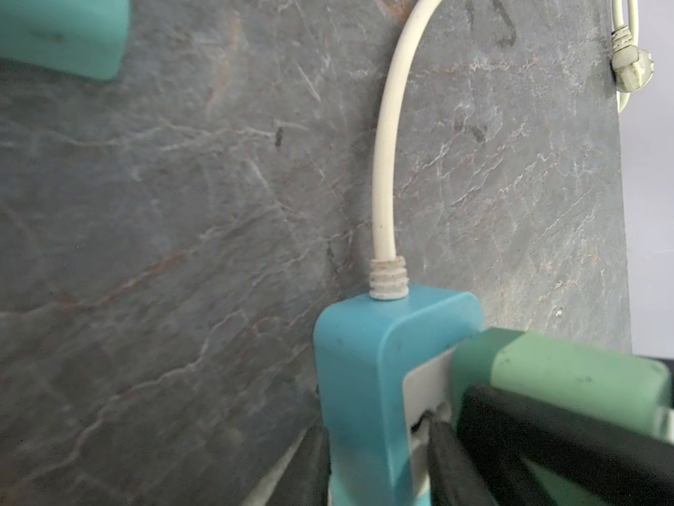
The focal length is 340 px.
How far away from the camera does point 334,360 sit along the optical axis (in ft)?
0.32

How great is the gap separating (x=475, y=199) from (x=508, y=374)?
0.329 feet

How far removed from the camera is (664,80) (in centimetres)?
30.0

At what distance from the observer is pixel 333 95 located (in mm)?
112

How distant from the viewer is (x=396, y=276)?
10.7 cm

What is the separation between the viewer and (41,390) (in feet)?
0.24

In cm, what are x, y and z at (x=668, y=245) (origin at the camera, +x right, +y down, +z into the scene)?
(35.2, -0.8, 32.2)

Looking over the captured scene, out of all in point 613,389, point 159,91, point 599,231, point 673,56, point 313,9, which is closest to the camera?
point 613,389

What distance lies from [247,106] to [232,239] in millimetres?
35

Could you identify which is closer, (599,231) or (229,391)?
(229,391)

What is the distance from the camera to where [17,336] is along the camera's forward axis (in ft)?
0.23

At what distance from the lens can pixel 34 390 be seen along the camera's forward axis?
0.238 ft

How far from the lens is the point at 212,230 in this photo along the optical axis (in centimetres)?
9.1

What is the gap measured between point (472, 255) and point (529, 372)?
90 millimetres

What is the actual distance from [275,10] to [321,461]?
0.382ft

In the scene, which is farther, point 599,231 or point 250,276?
point 599,231

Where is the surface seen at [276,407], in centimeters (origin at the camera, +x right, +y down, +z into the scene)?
(-1.7, 4.2, 10.1)

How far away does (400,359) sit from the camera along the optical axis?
87 mm

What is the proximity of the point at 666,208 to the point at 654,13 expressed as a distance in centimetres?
17.8

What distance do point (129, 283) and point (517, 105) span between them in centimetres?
20.3

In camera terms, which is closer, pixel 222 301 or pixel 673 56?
pixel 222 301

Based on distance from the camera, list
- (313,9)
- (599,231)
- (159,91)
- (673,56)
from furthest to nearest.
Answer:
(673,56), (599,231), (313,9), (159,91)

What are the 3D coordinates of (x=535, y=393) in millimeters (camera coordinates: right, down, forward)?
(46, 30, 73)
